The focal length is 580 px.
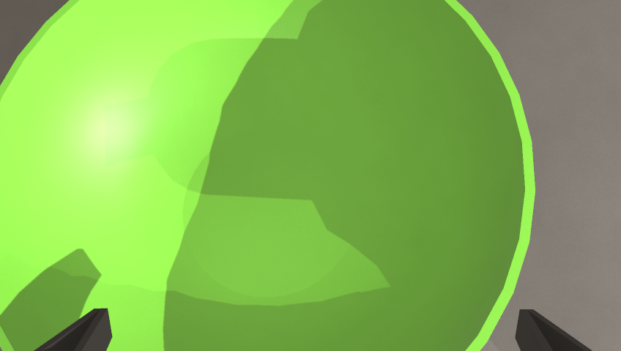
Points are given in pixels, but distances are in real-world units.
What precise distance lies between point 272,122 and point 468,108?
8.7 cm

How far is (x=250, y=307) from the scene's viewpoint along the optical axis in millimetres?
233

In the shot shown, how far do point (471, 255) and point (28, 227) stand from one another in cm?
15.7

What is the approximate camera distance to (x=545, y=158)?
0.24 meters

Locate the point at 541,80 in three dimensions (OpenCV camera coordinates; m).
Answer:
(0.101, -0.042, 0.255)

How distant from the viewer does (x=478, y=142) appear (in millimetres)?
207

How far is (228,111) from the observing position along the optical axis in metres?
0.26

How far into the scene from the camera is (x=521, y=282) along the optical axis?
23.1 centimetres

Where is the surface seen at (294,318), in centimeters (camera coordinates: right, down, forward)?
(-0.6, 5.6, 22.9)

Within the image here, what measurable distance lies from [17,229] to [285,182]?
0.338ft

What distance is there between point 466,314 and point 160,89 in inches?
6.04

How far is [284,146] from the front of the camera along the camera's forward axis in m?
0.25

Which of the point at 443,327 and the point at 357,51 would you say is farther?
the point at 357,51

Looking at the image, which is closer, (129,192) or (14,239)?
(14,239)

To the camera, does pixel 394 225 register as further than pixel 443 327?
Yes

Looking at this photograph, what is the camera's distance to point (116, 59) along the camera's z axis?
0.23m

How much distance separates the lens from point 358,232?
23.8 centimetres
